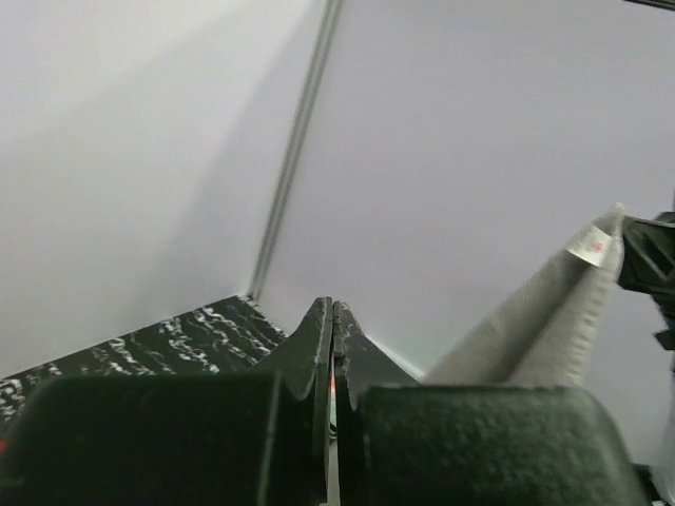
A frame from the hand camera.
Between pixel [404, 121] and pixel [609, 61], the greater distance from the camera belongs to pixel [404, 121].
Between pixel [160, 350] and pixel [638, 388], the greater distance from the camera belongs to pixel [160, 350].
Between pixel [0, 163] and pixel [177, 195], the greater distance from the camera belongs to pixel [177, 195].
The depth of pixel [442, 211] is 36 in.
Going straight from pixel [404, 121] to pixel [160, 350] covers 30 in.
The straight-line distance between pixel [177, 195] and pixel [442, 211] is 23 in.
